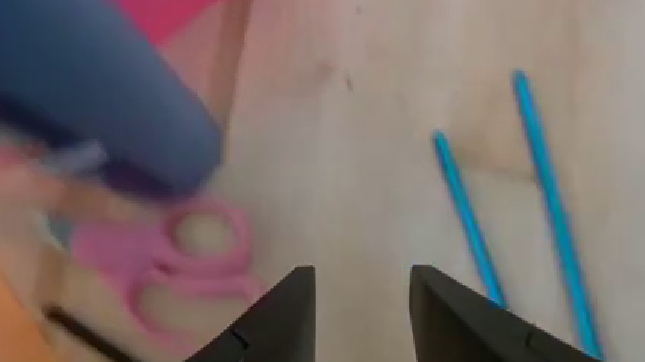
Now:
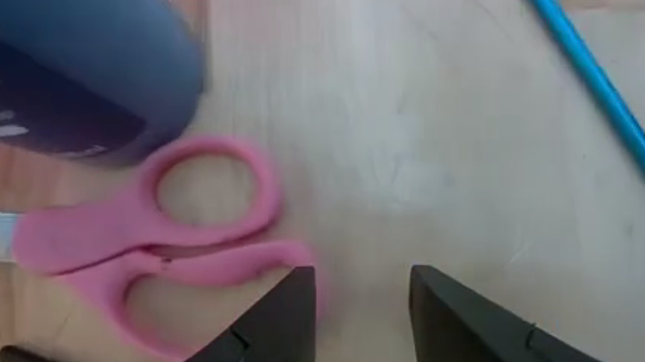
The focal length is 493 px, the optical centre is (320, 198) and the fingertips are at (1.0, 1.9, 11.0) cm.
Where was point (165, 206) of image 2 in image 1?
[176, 240]
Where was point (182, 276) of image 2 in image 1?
[179, 288]
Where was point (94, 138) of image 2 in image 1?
[134, 186]
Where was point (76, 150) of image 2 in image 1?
[121, 191]
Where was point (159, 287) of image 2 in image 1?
[162, 292]
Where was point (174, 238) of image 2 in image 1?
[178, 262]
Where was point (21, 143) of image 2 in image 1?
[86, 179]
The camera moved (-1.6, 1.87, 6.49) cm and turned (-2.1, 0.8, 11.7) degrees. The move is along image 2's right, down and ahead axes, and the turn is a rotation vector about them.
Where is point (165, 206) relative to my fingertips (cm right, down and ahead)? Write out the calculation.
Match in image 1: (176, 240)
Lens distortion: small
Without the rotation = (176, 240) rotated by (2.1, -0.8, -11.7) degrees = (179, 251)
Shift in y = 251 − 206 = 45 px
Pixels from centre = 251 − 198 = 53 px
Depth = (focal length × move down − pixels from centre × move ahead) ÷ shift = (493 × 1.87 − 53 × 6.49) ÷ 45 = (921.91 − 343.97) ÷ 45 = 577.94 ÷ 45 = 12.8 cm
Right of the camera = (x − centre x) × depth ÷ focal length = (165 − 320) × 12.8 ÷ 493 = -4.0 cm
Down from the camera = (y − centre y) × depth ÷ focal length = (206 − 198) × 12.8 ÷ 493 = 0.2 cm
Offset = (right, down, depth) − fingertips = (-4.0, 0.2, 12.8) − (1.0, 1.9, 11.0) = (-5.0, -1.7, 1.8) cm
If I closed now, would that point be between the fingertips? no
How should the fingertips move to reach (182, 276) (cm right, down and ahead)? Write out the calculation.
Match in image 1: (179, 288)
Lens distortion: small
Without the rotation = (179, 288) rotated by (2.1, -0.8, -11.7) degrees = (192, 297)
Shift in y = 297 − 276 = 21 px
Pixels from centre = 297 − 198 = 99 px
Depth = (focal length × move down − pixels from centre × move ahead) ÷ shift = (493 × 1.87 − 99 × 6.49) ÷ 21 = (921.91 − 642.51) ÷ 21 = 279.4 ÷ 21 = 13.3 cm
Right of the camera = (x − centre x) × depth ÷ focal length = (182 − 320) × 13.3 ÷ 493 = -3.7 cm
Down from the camera = (y − centre y) × depth ÷ focal length = (276 − 198) × 13.3 ÷ 493 = 2.1 cm
Offset = (right, down, depth) − fingertips = (-3.7, 2.1, 13.3) − (1.0, 1.9, 11.0) = (-4.7, 0.2, 2.3) cm
If I closed now, would that point be between the fingertips? no
